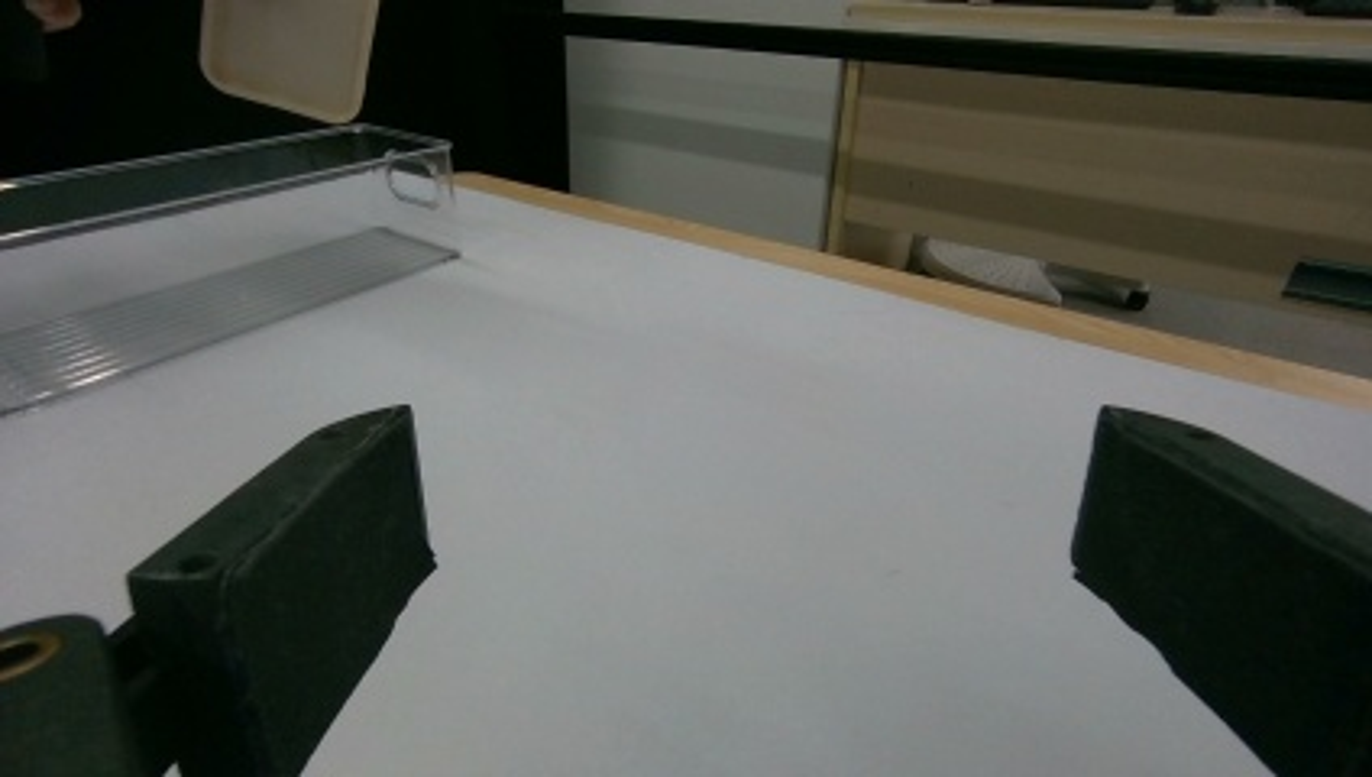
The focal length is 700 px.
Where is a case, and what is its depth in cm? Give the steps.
Position in the image: (286, 56)
Edges: (202, 63), (367, 63)
Apparent span = 367 − 202 = 165 px
Actual span ≈ 9.1 cm
Depth = focal length × actual span / apparent span = 700 × 9.1 / 165 = 38.6 cm
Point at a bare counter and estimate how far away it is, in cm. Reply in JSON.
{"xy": [726, 487], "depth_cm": 26.9}
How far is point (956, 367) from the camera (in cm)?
35.3
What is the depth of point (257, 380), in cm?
33.1
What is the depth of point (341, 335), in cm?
37.2
